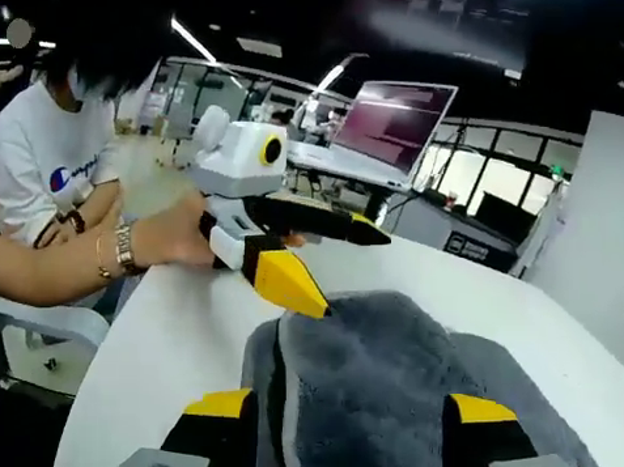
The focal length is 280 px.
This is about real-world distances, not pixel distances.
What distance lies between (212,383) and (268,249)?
98 millimetres

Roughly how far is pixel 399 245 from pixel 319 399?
51.3 centimetres

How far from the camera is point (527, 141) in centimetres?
304.7

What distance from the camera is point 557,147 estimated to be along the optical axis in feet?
8.254

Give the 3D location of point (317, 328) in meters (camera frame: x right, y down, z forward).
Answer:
(0.003, 0.071, 0.199)

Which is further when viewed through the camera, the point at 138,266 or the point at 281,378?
the point at 138,266

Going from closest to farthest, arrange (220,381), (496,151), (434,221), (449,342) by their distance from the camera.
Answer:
(220,381)
(449,342)
(434,221)
(496,151)

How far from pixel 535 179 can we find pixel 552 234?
1.499 meters

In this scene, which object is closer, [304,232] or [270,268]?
[270,268]

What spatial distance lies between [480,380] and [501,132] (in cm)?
483.0

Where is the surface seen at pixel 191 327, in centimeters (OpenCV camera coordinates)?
(-9.8, 7.1, 19.8)

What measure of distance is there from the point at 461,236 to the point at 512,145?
104.22 inches

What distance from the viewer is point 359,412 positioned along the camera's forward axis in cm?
13.6

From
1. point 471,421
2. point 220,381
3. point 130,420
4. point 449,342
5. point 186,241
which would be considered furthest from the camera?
point 186,241

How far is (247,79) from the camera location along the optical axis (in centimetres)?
477.9

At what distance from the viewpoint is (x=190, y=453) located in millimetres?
61

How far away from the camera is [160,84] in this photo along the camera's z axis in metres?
4.330

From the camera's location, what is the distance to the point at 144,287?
8.68 inches

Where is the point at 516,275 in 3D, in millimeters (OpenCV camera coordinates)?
(1867, 332, 2026)

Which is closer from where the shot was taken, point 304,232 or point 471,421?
point 471,421

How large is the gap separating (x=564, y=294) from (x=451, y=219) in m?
1.378

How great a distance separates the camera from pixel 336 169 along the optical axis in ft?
1.483

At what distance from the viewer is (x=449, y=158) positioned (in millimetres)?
4746
